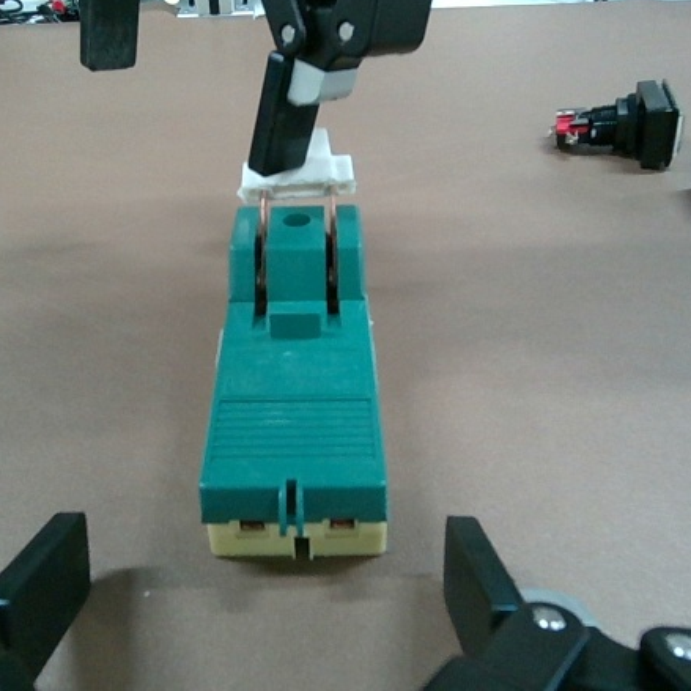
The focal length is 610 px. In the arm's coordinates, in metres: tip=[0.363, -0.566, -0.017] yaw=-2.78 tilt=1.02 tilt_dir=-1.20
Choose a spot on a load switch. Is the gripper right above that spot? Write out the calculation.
Load switch: at (296, 410)
Where the gripper would land: (265, 550)
Gap right in the picture ≈ 0.010 m
Gap up in the picture ≈ 0.012 m
Picture right, in the arm's axes = (cos(yaw), sin(yaw)) = (cos(-2.78), sin(-2.78)) = (-0.935, -0.354)
Picture up, in the arm's axes = (-sin(yaw), cos(yaw)) = (0.354, -0.935)
Move = gap right × picture right + gap up × picture up = 0.010 × (-0.935, -0.354) + 0.012 × (0.354, -0.935) = (-0.005, -0.015) m
New position = tip + move = (0.363, -0.566) + (-0.005, -0.015) = (0.358, -0.581) m
Distance to move = √((-0.005)² + (-0.015)²) = 0.016 m
Lined up (within 0.02 m)? 0.016 < 0.02, so yes
